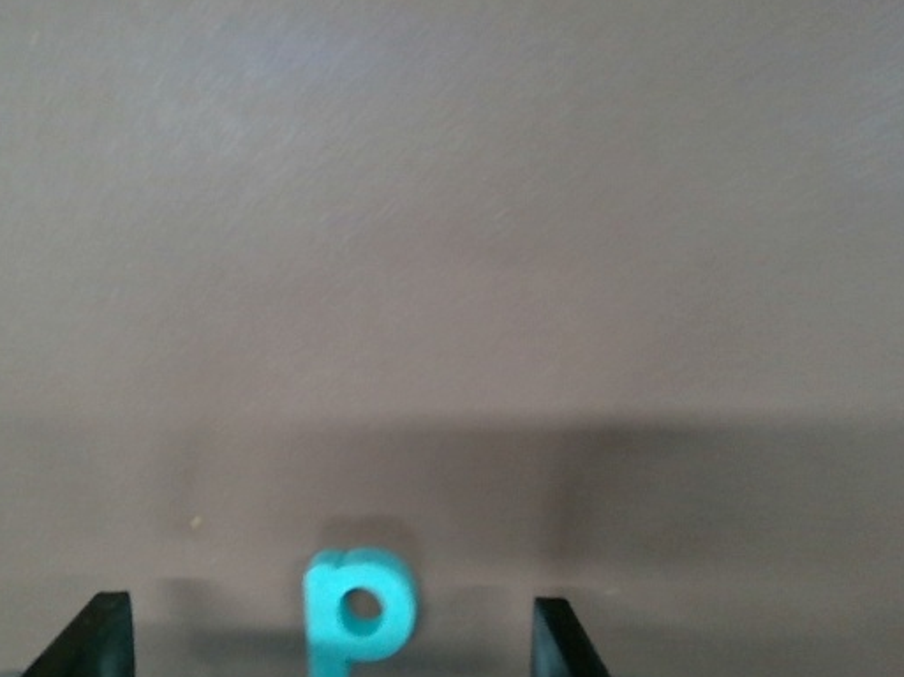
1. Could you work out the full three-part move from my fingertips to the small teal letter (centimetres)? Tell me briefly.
Move 0.1 centimeters right, 0.1 centimeters down and 1.0 centimeters back.
